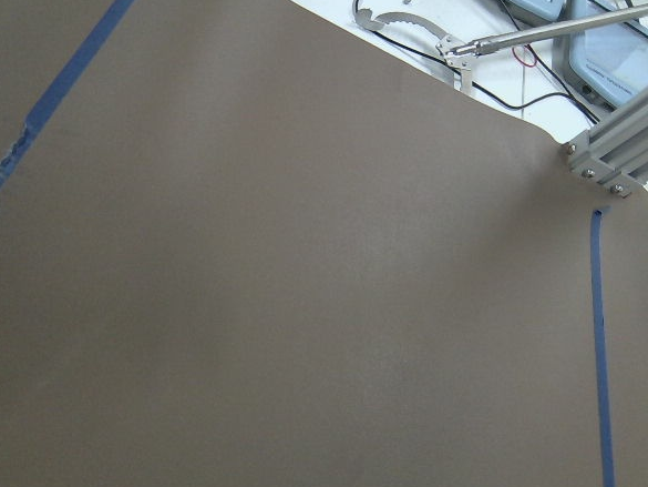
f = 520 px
> What's the z-distance of the spot at (71, 477) from the camera? (Unit: centimeters)
It's 22.1 cm away.
> What's the z-distance of the spot at (325, 190) from the camera? (Unit: centimeters)
It's 34.0 cm away.
> What's the z-distance of the spot at (162, 90) from the camera? (Unit: centimeters)
It's 32.4 cm away.
> What's the z-distance of the spot at (208, 193) from the camera? (Unit: centimeters)
It's 30.5 cm away.
> What's the z-distance of the spot at (144, 128) from the camera? (Unit: centimeters)
It's 30.7 cm away.
> What's the z-distance of the spot at (72, 377) from the camera? (Unit: centimeters)
It's 23.7 cm away.
> Now find how far the spot at (144, 128) is from the spot at (72, 377). (Unit: centimeters)
It's about 14.8 cm.
